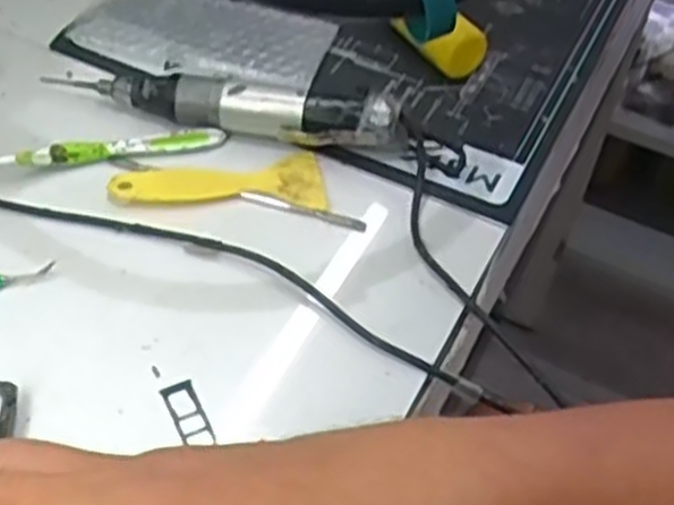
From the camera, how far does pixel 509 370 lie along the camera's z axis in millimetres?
1368

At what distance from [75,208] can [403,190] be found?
0.638ft

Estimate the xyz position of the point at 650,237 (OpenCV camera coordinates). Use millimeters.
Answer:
(580, -28, 1638)

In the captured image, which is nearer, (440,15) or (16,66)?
(440,15)

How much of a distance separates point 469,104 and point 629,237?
1.14 meters

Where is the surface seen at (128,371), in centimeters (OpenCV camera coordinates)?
(-10.3, 5.9, 44.0)

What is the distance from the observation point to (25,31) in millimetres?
635

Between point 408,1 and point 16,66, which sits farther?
point 16,66

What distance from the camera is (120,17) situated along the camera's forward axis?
63.3 cm

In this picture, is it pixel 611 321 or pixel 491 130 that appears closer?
pixel 491 130

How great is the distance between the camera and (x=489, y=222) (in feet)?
1.73

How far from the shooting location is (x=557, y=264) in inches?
52.91

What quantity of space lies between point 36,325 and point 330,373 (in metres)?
0.15

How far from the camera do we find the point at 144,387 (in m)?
0.43

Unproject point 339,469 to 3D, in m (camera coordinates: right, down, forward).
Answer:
(0.001, 0.061, 0.249)

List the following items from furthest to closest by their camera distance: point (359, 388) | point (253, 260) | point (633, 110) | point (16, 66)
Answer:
point (633, 110), point (16, 66), point (253, 260), point (359, 388)

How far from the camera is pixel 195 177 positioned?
20.86 inches

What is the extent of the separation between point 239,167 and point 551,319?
0.94 m

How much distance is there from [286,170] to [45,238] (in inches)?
5.73

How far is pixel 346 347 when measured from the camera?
0.46 meters

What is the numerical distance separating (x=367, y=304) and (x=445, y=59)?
0.691 ft

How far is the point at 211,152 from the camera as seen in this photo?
0.55 meters

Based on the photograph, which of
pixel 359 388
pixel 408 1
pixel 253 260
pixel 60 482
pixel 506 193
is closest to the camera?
pixel 60 482
